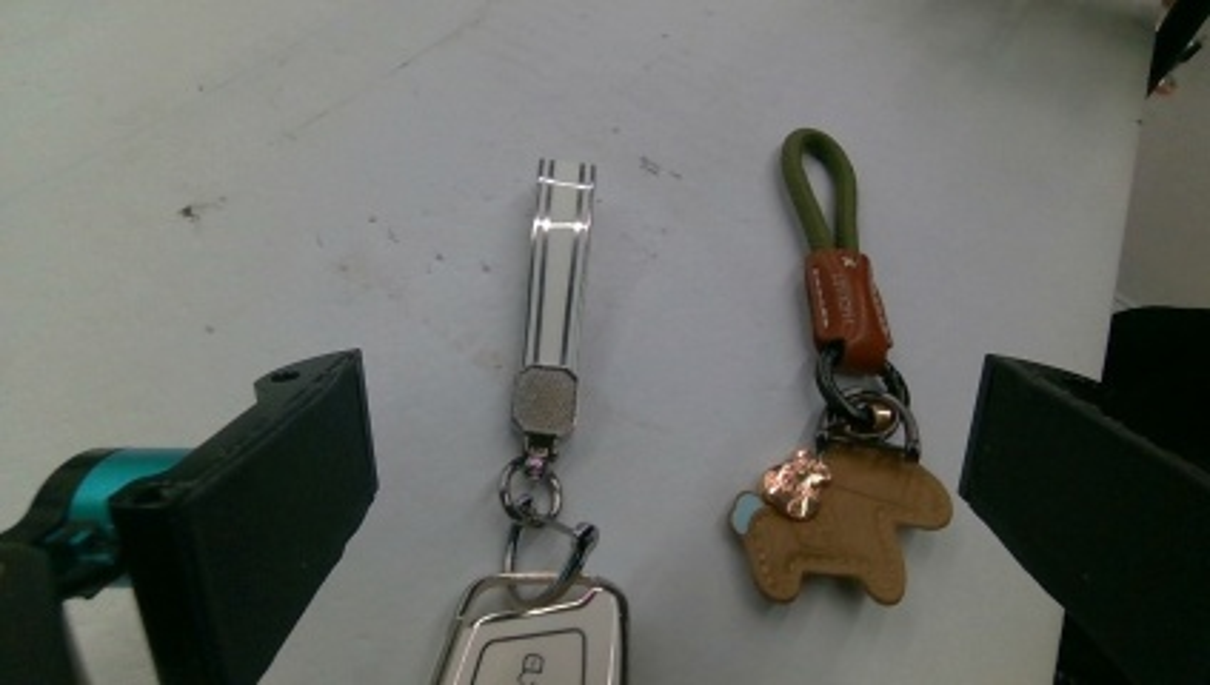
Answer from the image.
- What is the distance between the camera and the keychain located at (540, 620)? Round it. Tell me briefly.
- From the lens, the keychain located at (540, 620) is about 12 centimetres away.
- Let me know whether the copper-coloured charm located at (794, 478) exceeds 2.6 centimetres in width.
- no
- What's the distance to the copper-coloured charm located at (794, 478) from the camera position? Round it. Tell me briefly.
- The copper-coloured charm located at (794, 478) lies at roughly 16 centimetres from the camera.
